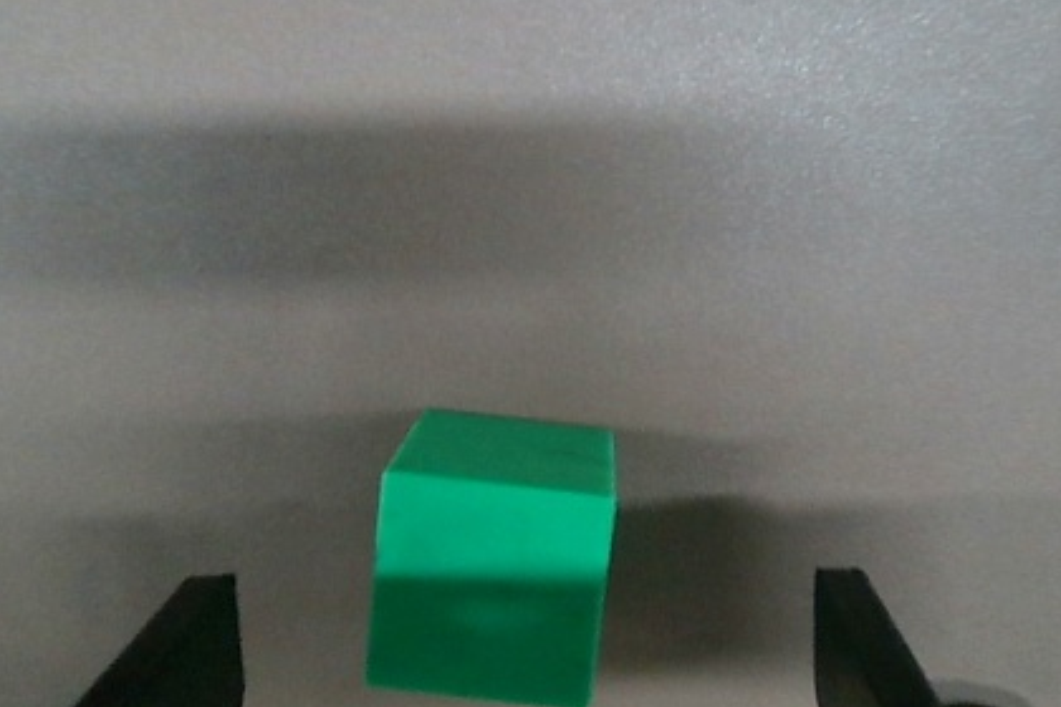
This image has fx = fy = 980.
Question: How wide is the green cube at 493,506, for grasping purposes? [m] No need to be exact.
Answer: I'd estimate 0.04 m.

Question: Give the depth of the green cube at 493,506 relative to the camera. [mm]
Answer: Depth: 147 mm.

